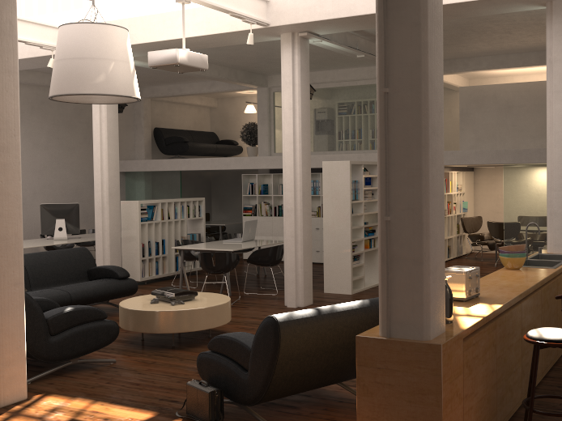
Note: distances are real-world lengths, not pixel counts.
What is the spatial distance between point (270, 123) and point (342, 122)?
233cm

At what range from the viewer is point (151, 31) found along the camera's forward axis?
45.1 ft

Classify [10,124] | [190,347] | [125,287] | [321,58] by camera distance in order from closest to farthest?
[10,124] < [190,347] < [125,287] < [321,58]

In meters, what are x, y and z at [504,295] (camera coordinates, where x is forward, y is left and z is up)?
(7.08, -2.25, -0.85)

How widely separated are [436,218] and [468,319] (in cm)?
114

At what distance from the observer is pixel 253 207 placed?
20861 mm

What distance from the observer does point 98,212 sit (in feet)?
51.3

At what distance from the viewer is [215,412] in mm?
7080

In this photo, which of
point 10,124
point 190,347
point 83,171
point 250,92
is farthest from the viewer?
point 250,92

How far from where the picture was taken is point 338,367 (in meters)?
7.11

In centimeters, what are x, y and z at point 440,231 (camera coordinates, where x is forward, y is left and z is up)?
(538, -121, -16)

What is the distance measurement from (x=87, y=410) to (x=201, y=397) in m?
1.34

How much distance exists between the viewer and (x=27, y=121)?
65.9 ft

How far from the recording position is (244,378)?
6903 mm

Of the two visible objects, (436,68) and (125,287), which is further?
(125,287)

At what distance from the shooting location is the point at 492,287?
761 centimetres

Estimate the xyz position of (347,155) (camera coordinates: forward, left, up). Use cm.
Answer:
(1858, -174, 142)

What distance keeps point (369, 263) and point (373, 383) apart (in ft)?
34.2

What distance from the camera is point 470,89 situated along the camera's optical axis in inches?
718

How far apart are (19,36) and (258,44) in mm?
4861

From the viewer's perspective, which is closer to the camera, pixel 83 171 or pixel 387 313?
pixel 387 313

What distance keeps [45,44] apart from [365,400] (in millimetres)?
11320

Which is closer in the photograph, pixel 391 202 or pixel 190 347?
pixel 391 202
